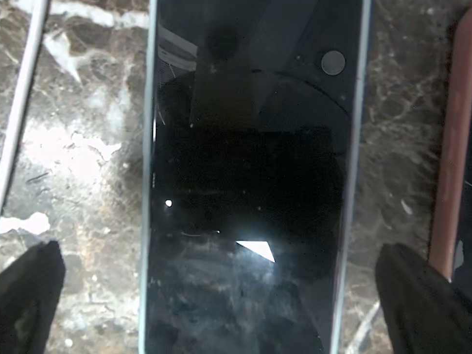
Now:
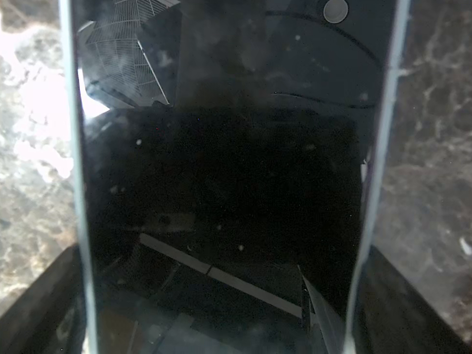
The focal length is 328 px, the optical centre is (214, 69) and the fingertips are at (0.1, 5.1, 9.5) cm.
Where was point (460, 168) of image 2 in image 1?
[392, 144]
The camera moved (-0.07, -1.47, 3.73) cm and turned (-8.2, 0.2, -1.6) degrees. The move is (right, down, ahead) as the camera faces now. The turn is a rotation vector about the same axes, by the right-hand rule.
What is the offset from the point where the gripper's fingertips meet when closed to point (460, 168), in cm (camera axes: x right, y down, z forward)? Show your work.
Match in image 1: (392, 144)
Lens distortion: small
Corrected for the turn = (392, 144) rotated by (8.2, -0.2, 1.6) degrees = (385, 101)
Parallax in x = 385 - 460 = -75 px
Pixels from centre = 385 - 214 = 171 px
Depth = (focal length * move right - pixels from centre * move ahead) / parallax = (328 * (-0.07) - 171 * 3.73) / (-75) = (-22.96 - 637.83) / (-75) = -660.79 / (-75) = 8.8 cm
Right of the camera: about 6.6 cm
Down from the camera: about 2.5 cm
From the fingertips = (right, down, depth) - fingertips = (6.6, 2.5, 8.8) - (0.1, 5.1, 9.5) = (6.5, -2.6, -0.7) cm
Between the fingers? no
